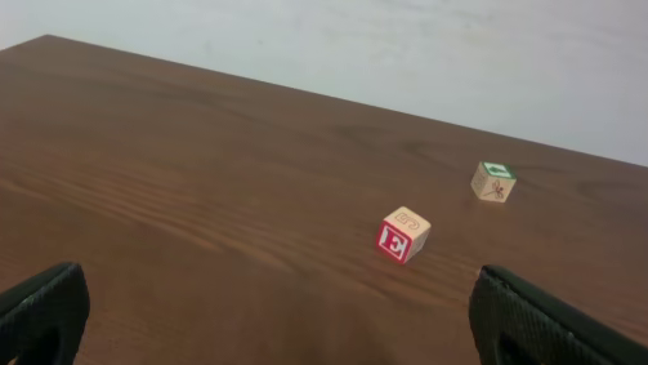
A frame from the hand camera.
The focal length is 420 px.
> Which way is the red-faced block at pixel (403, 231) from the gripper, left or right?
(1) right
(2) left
(1)
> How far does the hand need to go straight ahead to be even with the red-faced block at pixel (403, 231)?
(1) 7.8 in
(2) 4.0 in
(1)
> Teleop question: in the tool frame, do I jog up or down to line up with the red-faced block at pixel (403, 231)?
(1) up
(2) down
(2)
